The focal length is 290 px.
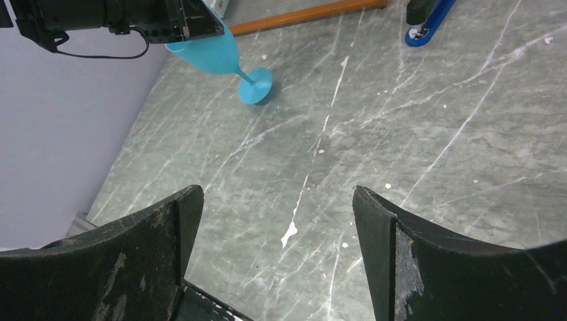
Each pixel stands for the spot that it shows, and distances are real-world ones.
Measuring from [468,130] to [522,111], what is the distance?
6.0 cm

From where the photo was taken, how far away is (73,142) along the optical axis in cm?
62.7

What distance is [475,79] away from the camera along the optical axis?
37.8cm

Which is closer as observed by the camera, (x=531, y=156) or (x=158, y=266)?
(x=158, y=266)

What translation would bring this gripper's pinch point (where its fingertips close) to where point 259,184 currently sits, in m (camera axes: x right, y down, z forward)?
(-0.042, 0.023, 0.321)

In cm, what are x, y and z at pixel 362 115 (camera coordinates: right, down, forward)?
(11.0, -6.6, 43.4)

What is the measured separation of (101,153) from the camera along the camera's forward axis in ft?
2.226

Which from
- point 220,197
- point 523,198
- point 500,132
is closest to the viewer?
point 523,198

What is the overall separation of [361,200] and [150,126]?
2.152ft

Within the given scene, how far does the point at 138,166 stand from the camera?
634mm

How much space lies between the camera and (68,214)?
25.30 inches

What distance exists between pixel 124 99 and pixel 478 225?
0.751m

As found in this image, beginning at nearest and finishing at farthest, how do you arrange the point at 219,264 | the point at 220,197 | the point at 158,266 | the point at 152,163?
the point at 158,266 < the point at 219,264 < the point at 220,197 < the point at 152,163

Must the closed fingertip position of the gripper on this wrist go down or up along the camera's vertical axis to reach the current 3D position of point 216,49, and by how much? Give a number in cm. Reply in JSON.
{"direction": "up", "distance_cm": 17.0}

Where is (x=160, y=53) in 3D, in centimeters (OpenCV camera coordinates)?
(-33.7, -27.7, 75.5)

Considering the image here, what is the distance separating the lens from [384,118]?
1.364 feet

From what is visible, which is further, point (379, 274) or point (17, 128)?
point (17, 128)

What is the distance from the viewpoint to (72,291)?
0.198 feet

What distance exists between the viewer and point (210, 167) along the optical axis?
53.5 cm

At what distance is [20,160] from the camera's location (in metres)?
0.556

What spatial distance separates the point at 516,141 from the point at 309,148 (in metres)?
0.261

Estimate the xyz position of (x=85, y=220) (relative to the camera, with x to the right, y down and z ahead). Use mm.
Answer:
(-455, 137, 644)

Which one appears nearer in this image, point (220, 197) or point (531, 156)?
point (531, 156)

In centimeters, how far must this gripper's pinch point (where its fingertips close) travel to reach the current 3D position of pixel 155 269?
6.7

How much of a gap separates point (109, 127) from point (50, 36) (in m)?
0.484

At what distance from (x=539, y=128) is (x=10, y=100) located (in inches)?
32.54

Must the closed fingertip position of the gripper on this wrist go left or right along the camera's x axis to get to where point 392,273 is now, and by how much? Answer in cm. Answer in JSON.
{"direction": "right", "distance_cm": 3.9}
